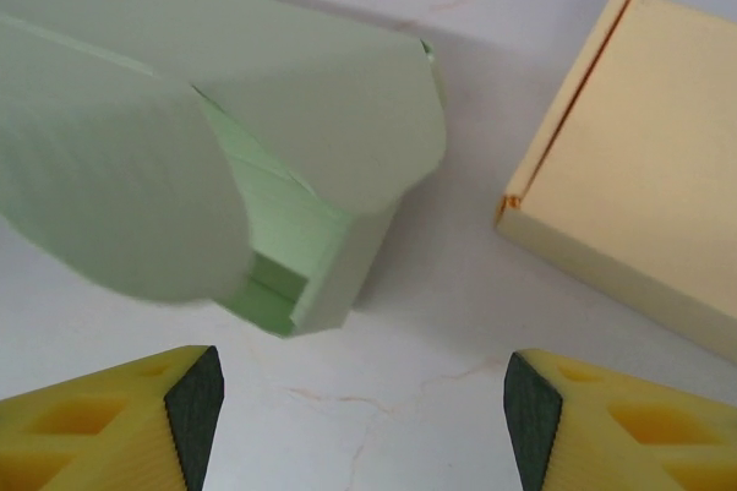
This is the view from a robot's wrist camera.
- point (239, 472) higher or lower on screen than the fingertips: Lower
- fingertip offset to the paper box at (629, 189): Right by 3.6in; up by 0.1in; forward by 3.1in
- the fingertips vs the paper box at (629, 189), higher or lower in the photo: Lower
